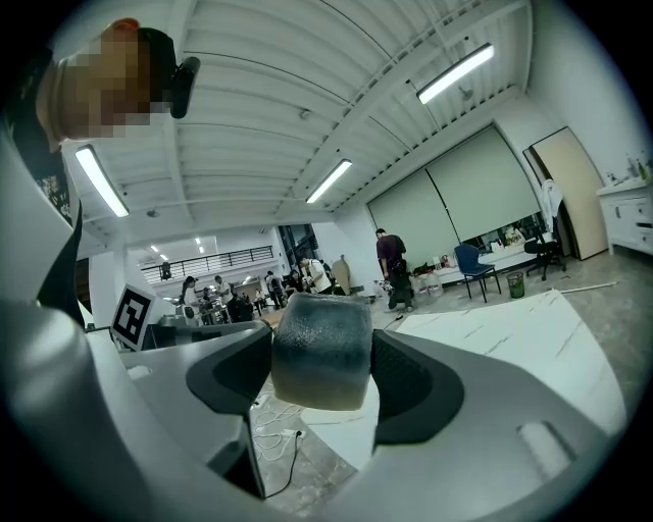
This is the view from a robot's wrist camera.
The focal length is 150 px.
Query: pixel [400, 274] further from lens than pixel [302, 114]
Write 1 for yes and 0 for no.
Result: 1
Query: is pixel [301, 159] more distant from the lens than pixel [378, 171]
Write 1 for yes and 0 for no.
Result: 0
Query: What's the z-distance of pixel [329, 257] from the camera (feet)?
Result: Estimated at 17.8 feet.
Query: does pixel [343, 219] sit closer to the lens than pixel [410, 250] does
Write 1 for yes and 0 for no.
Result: 0
